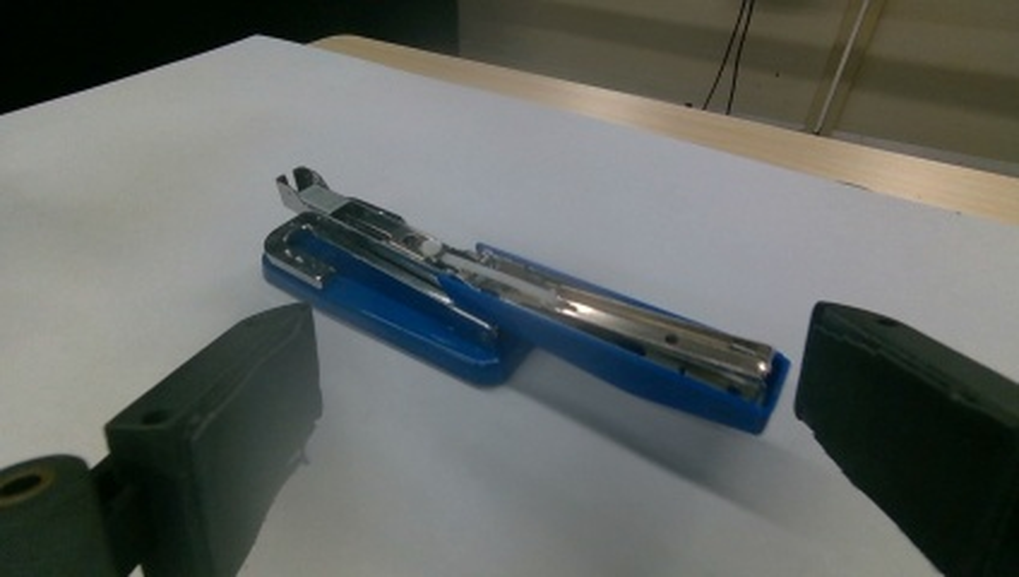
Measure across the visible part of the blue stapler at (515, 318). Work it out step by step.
True size ≈ 4.4 cm
Edges: (491, 382), (536, 266)
Size in the image = sqrt((536 - 491)^2 + (382 - 266)^2) = 124 px
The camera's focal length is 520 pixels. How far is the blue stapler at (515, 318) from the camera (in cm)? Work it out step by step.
Distance = focal length * true size / size in the image = 520 * 4.4 / 124 = 18.5 cm
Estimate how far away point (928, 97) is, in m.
1.117
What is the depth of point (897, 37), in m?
1.087
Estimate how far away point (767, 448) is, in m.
0.166
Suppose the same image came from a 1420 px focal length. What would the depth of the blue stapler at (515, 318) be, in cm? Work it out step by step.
Distance = focal length * true size / size in the image = 1420 * 4.4 / 124 = 50.4 cm
